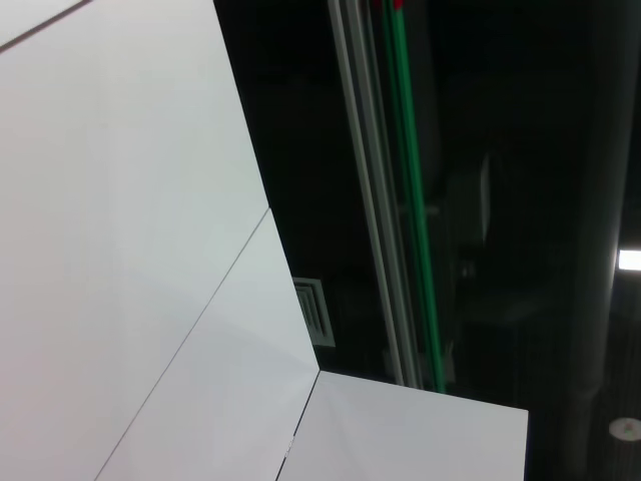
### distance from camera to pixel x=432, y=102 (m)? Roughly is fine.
2.5 meters.

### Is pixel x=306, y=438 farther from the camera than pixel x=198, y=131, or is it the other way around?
Pixel x=306, y=438.

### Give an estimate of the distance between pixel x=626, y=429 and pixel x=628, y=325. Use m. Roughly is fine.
0.9 meters.

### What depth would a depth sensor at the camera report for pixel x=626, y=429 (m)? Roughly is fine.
3.5 meters.

